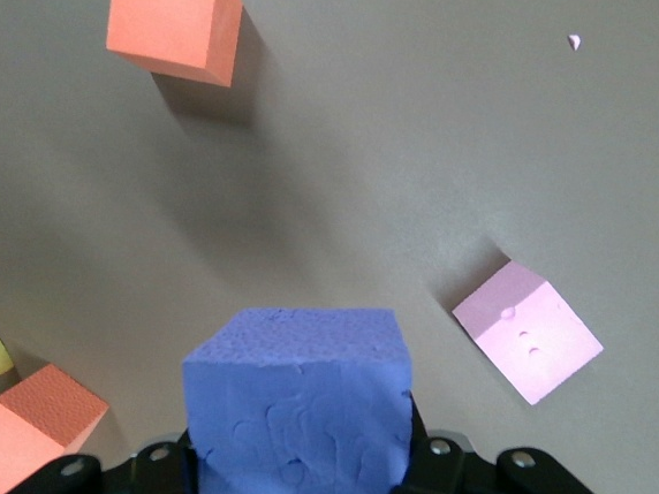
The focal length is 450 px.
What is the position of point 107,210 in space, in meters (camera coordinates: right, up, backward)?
(-0.169, 0.028, -0.343)

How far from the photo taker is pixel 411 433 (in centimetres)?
12.1

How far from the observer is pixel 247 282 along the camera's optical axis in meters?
0.345

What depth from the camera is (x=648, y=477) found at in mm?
349

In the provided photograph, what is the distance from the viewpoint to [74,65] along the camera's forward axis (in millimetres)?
327

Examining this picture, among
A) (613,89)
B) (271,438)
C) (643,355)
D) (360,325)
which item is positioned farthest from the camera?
(643,355)

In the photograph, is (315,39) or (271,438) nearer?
(271,438)

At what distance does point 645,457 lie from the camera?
0.347 metres

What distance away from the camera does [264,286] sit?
34.5 centimetres

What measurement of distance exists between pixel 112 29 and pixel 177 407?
10.94 inches

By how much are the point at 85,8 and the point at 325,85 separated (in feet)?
0.595

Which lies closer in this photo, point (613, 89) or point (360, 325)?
point (360, 325)

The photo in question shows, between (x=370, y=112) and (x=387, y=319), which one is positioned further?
(x=370, y=112)

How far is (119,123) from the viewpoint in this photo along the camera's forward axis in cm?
33.2

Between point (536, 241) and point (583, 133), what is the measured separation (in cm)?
8.4

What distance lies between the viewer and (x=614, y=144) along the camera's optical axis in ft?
1.025

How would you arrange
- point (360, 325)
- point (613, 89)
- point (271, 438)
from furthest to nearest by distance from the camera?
point (613, 89) → point (360, 325) → point (271, 438)

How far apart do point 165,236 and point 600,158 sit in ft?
1.077

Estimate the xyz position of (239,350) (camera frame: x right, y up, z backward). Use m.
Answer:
(-0.025, -0.029, -0.127)

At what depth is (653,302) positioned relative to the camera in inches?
12.91

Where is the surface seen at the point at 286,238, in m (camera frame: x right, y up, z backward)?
(-0.032, 0.006, -0.338)

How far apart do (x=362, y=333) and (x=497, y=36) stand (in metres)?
0.263

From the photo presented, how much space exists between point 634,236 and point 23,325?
47.8cm
